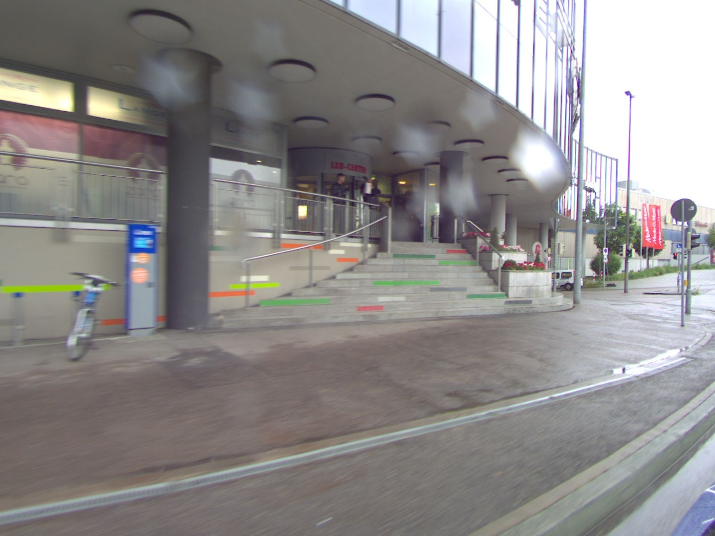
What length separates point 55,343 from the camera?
695cm

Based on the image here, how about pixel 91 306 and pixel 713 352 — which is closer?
pixel 91 306

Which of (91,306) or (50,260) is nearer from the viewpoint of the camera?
(91,306)

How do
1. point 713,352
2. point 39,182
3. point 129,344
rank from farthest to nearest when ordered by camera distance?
point 39,182
point 713,352
point 129,344

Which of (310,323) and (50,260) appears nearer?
(50,260)

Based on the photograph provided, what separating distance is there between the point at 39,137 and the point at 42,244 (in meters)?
3.03

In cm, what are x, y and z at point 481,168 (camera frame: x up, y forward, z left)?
(394, 1876, -508)

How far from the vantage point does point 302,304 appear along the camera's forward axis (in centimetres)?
997

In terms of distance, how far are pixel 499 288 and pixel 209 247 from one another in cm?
804

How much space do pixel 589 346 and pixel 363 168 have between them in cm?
1010

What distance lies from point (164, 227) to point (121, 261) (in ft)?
3.08

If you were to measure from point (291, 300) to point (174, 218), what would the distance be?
9.67ft

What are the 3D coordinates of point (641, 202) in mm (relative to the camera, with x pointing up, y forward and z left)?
(9147, 66438, -40983)

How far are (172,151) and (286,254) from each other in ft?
10.7

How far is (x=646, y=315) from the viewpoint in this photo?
13808 mm

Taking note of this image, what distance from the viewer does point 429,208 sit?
63.4 feet

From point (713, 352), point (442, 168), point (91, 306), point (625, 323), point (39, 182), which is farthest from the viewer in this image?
point (442, 168)

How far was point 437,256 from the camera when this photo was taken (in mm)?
13784

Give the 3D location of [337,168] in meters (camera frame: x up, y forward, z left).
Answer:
(3.20, 15.35, 0.68)

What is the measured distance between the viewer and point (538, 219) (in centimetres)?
4315

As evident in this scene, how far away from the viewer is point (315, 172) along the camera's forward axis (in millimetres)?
15238

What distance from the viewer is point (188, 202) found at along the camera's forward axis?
27.4ft

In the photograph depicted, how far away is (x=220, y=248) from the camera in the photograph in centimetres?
923
